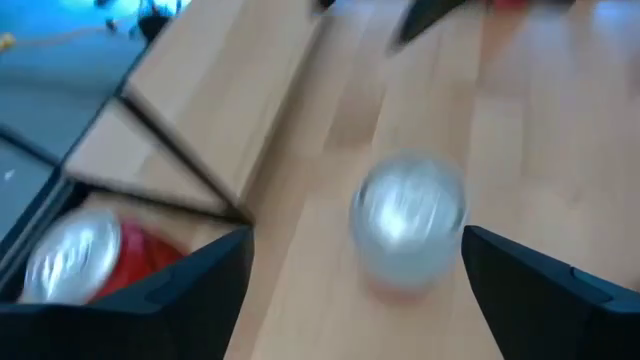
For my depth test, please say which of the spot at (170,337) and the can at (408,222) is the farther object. the can at (408,222)
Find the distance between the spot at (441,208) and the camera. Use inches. ~6.4 inches
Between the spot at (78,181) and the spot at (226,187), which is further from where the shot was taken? the spot at (78,181)
